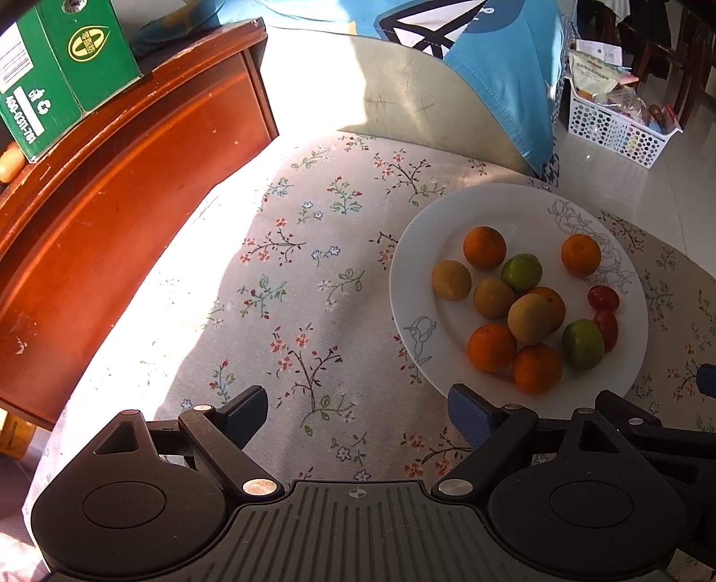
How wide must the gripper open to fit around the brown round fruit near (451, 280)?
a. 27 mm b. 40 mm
a.

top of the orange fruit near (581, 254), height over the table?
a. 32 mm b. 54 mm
a.

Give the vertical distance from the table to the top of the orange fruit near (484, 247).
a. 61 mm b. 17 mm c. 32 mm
c.

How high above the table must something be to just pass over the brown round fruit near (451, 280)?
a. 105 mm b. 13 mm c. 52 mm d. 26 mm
d.

